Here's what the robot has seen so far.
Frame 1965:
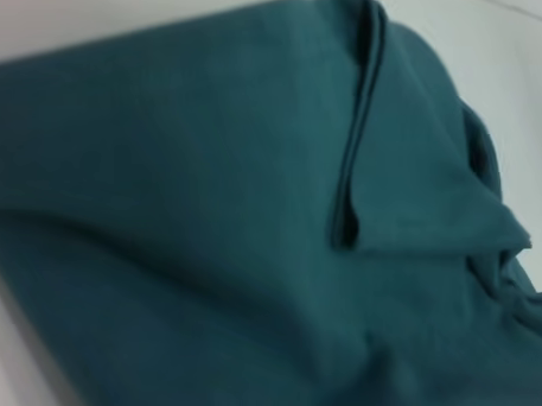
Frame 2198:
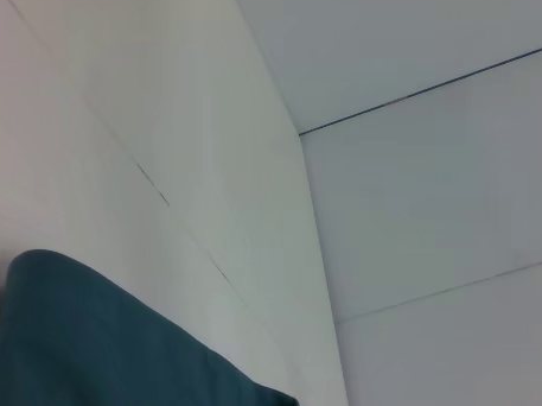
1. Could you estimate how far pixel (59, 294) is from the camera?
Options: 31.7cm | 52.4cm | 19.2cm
31.7cm
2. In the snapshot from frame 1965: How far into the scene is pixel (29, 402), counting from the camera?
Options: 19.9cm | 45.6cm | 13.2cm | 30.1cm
19.9cm
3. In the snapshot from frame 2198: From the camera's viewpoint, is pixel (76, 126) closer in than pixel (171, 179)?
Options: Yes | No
Yes
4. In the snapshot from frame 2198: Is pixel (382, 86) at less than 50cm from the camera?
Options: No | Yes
No
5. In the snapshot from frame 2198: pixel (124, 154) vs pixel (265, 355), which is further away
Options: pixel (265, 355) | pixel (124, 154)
pixel (265, 355)
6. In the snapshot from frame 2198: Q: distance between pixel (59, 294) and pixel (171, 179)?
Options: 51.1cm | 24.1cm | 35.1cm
24.1cm
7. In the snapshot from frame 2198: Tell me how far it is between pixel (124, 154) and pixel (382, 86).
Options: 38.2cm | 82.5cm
82.5cm
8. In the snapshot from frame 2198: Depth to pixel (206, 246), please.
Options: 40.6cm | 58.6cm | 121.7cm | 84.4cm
58.6cm
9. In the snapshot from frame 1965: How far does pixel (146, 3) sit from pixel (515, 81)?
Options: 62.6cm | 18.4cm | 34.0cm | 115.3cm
34.0cm
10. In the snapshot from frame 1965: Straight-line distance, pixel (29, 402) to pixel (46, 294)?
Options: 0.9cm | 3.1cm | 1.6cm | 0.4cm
3.1cm
